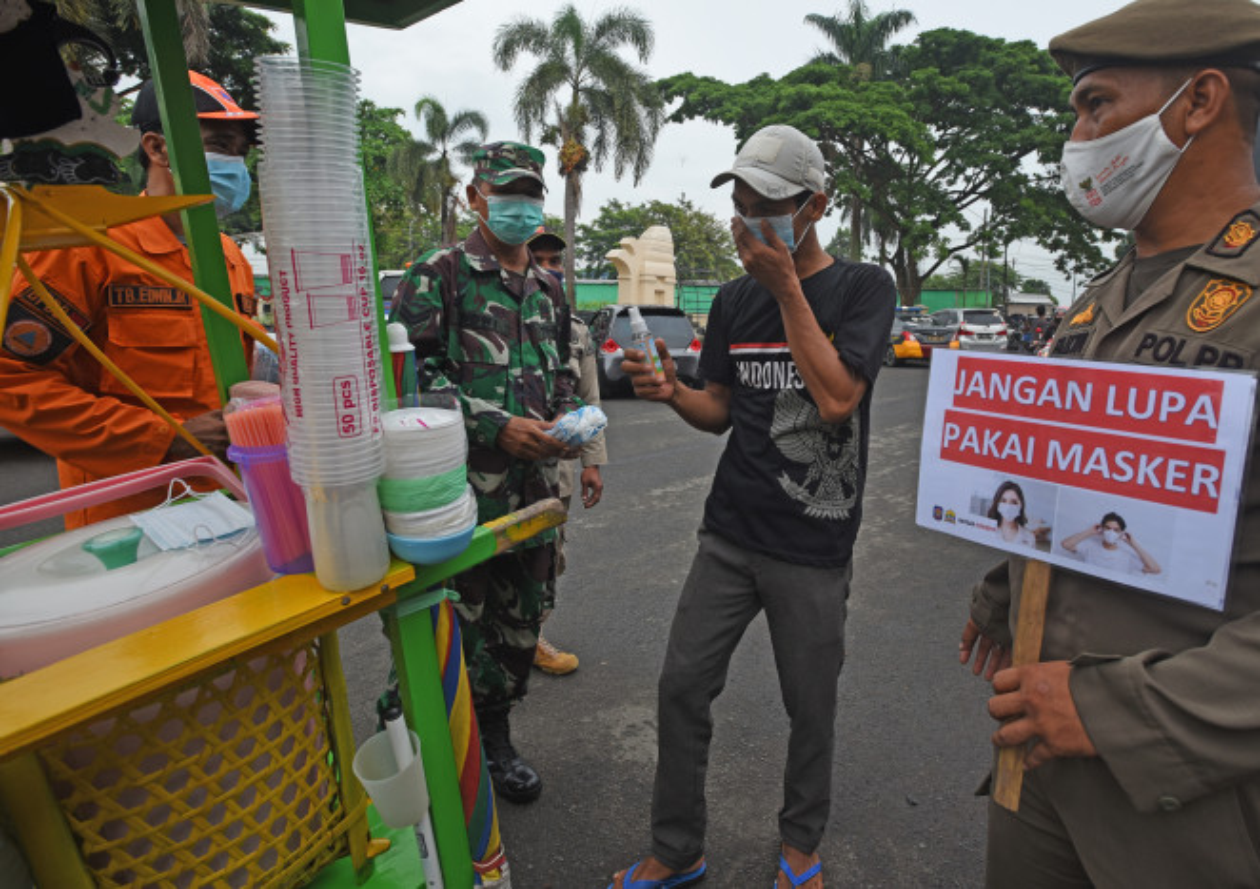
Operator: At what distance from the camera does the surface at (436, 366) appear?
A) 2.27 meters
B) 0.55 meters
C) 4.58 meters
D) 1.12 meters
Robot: A
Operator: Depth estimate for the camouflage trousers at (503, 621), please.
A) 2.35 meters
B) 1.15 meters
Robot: A
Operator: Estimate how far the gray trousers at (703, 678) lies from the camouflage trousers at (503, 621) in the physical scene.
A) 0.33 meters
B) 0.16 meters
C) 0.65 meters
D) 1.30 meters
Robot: C
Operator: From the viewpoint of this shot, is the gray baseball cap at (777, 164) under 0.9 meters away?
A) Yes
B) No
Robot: B
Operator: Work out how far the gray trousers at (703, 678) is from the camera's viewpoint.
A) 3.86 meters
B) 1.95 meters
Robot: B
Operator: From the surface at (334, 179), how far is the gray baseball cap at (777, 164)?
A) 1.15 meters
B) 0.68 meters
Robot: A
